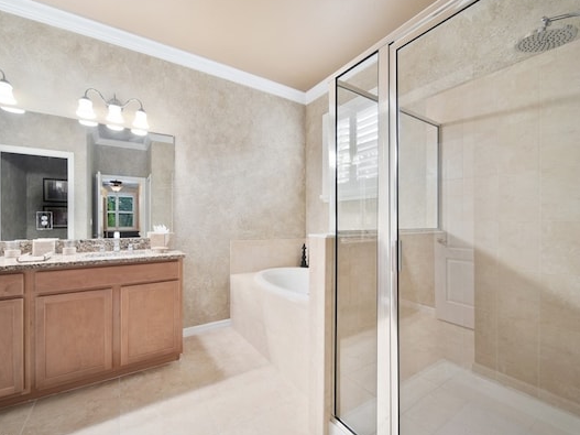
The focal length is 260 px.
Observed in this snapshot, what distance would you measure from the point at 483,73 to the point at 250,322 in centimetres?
263

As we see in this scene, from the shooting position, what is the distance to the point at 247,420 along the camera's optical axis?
150cm

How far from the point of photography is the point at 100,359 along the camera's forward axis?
1.77m

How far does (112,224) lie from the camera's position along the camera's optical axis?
2273mm

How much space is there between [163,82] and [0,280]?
198 centimetres

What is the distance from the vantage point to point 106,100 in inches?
88.2

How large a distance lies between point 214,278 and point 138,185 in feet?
3.83

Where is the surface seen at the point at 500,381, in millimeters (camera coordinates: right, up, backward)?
(1325, -1036, -1647)

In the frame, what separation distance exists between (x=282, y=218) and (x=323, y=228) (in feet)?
1.69

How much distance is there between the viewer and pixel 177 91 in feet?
8.31

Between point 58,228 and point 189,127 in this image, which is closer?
point 58,228

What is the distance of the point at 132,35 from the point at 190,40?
49 centimetres

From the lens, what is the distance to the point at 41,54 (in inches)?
78.9

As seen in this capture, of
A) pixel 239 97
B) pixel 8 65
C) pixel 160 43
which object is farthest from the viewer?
pixel 239 97

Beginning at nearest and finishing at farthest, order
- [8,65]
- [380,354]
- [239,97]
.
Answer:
[380,354], [8,65], [239,97]

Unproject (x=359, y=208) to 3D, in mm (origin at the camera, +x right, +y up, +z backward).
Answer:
(362, 45, -1363)

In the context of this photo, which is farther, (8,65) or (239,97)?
(239,97)

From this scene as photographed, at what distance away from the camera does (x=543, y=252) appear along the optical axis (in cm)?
155

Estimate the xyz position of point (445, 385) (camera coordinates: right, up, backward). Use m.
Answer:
(0.97, -1.06, -1.63)

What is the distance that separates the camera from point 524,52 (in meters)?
1.55

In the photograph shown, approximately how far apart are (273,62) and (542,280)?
2.81m

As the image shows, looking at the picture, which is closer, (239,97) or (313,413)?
(313,413)

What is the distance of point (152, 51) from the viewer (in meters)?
2.39
